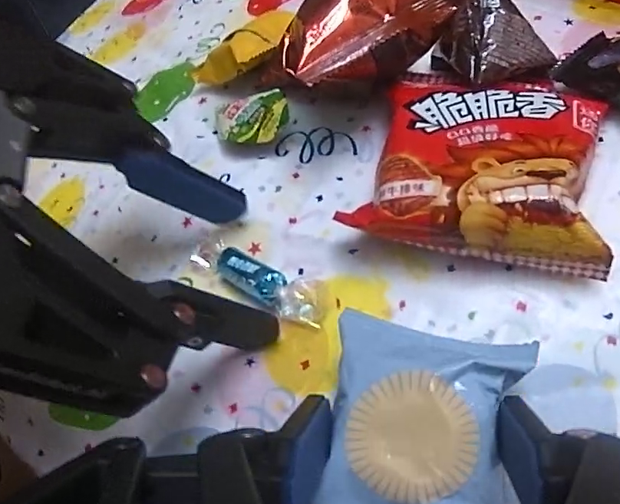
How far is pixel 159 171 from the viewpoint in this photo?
0.204m

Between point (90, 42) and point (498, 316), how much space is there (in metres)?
0.374

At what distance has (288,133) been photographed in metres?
0.277

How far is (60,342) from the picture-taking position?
13.2cm

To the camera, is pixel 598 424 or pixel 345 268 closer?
pixel 598 424

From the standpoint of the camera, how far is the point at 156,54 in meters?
0.360

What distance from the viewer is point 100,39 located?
0.404m

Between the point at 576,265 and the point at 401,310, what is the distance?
0.066m

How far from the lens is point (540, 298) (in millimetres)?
193

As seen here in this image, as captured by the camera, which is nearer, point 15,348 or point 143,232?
point 15,348

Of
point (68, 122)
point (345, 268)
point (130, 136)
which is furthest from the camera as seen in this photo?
point (345, 268)

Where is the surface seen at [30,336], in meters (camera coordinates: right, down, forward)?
(-0.068, 0.019, 0.124)

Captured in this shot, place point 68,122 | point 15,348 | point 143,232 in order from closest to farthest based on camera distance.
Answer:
point 15,348 → point 68,122 → point 143,232

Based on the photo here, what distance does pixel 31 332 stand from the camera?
0.125 metres

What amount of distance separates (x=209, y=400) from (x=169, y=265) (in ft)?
0.227

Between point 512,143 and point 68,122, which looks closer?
point 68,122

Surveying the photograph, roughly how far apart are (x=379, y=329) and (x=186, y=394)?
9.6cm

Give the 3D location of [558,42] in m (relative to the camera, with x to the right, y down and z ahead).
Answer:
(0.126, -0.113, 0.266)

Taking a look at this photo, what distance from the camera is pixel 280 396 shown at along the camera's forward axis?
202mm

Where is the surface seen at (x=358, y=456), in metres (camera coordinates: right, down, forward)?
(0.011, 0.049, 0.131)

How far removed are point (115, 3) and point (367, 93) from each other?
0.287m

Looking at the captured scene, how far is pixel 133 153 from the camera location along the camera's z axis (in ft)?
0.648

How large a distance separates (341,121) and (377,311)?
10.6 centimetres
